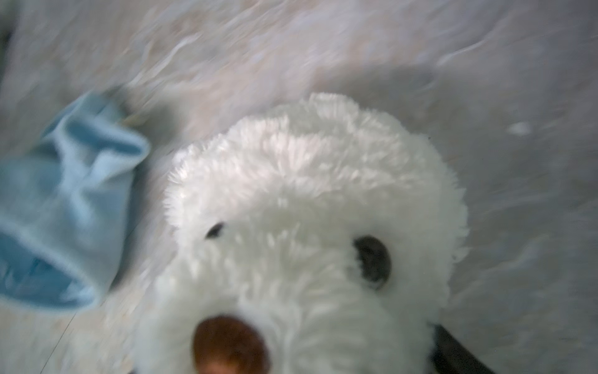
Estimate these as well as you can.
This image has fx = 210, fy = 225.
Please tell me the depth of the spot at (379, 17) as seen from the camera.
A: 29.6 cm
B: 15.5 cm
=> B
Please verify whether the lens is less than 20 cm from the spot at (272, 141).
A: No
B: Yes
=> B
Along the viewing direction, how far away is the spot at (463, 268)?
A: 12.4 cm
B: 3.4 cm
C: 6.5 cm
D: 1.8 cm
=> A
